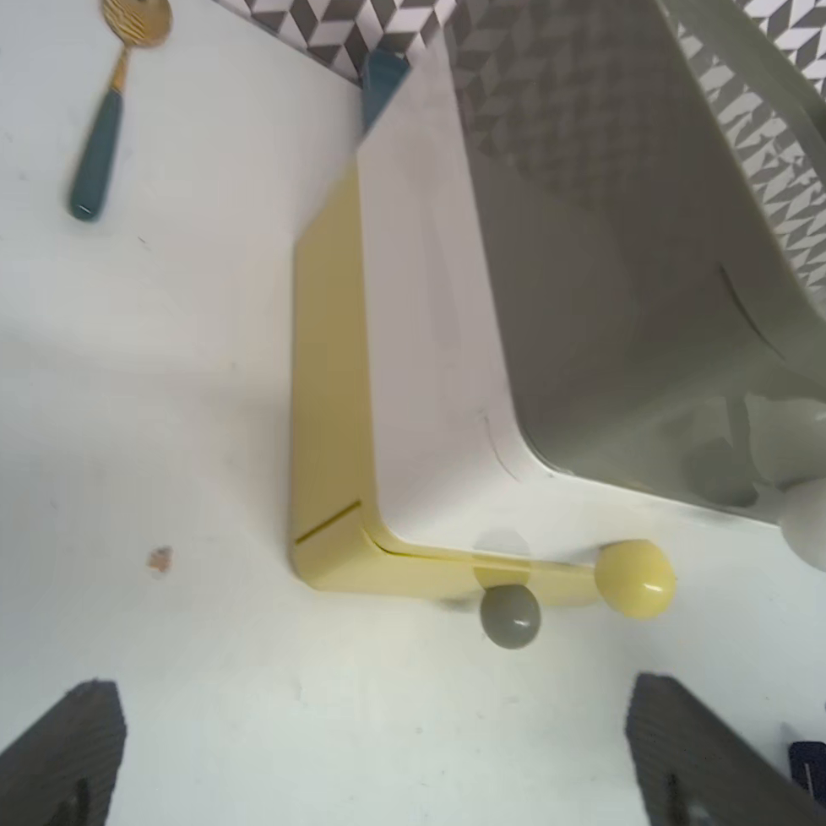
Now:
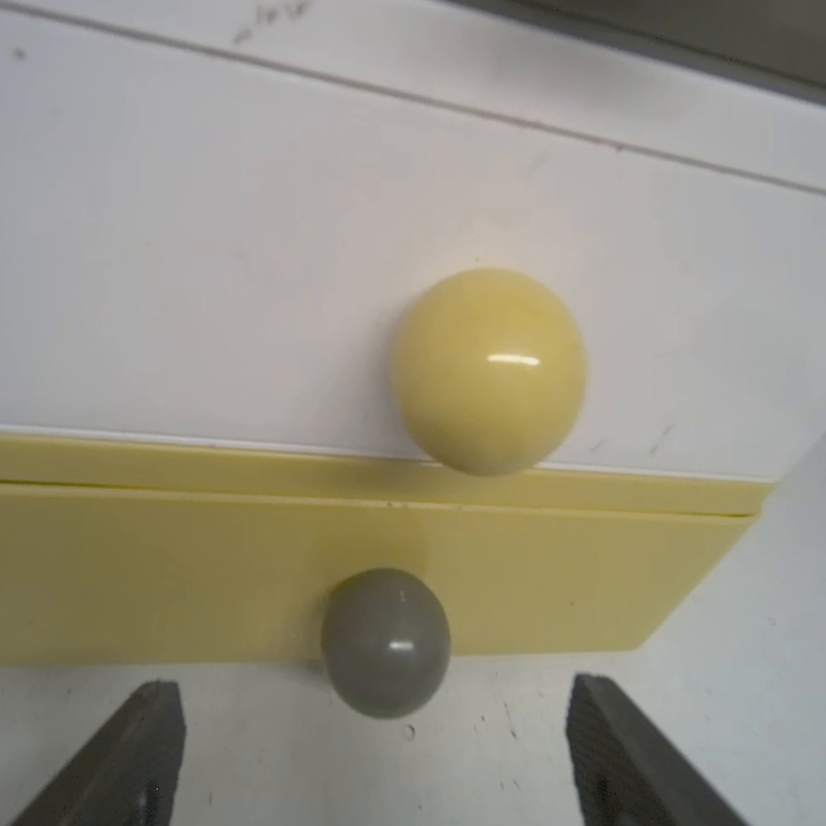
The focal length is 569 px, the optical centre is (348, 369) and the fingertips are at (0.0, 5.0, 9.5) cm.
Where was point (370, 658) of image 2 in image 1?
[505, 623]
